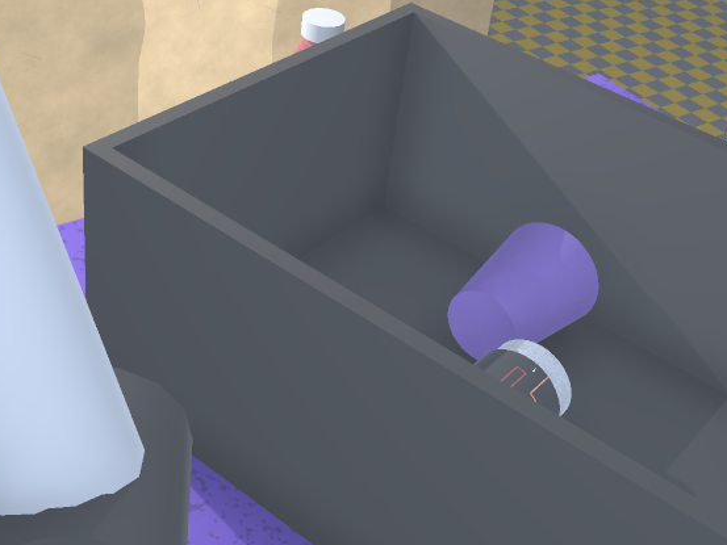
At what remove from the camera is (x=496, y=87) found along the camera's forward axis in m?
0.808

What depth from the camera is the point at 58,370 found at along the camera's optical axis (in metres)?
0.381

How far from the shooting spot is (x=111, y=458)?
414 mm

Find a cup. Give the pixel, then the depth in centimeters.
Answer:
[525,290], 75.4 centimeters

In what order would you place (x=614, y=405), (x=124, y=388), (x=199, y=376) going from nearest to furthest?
1. (x=124, y=388)
2. (x=199, y=376)
3. (x=614, y=405)

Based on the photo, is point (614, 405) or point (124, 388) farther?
point (614, 405)

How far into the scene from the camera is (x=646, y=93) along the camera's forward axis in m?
2.791

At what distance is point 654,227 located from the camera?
77.6 cm

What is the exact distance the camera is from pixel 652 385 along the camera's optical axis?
2.607ft

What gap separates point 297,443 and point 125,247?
14.4 cm

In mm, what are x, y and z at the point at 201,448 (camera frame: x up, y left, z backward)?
(-102, 94, -690)

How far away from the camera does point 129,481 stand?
16.77 inches

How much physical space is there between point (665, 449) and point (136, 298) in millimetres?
342

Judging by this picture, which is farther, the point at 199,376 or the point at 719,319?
the point at 719,319

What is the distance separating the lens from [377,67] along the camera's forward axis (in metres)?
0.822

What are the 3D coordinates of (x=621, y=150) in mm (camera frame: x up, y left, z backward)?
(80, -168, -767)

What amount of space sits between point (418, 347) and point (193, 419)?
195 millimetres

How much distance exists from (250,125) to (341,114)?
0.098 metres
